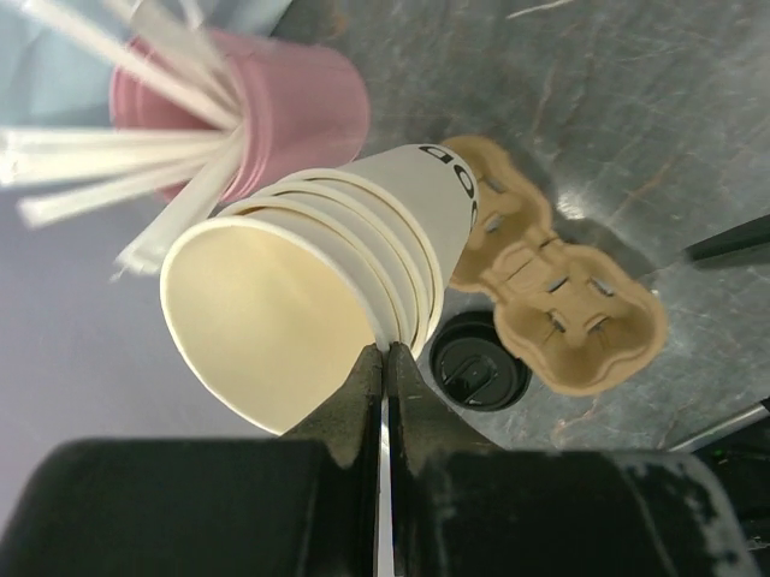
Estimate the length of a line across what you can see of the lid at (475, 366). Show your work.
Actual span ≈ 8.7 cm
Endpoints: (447, 323), (504, 408)
Apparent span = √((504 − 447)² + (408 − 323)²) = 102 px
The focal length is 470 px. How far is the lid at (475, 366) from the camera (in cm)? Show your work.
Depth = focal length × actual span ÷ apparent span = 470 × 8.7 ÷ 102 = 40.1 cm
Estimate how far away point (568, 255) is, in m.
0.330
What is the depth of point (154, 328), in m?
0.488
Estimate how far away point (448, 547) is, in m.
0.030
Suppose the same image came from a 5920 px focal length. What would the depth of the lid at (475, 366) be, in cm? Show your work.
Depth = focal length × actual span ÷ apparent span = 5920 × 8.7 ÷ 102 = 504.9 cm
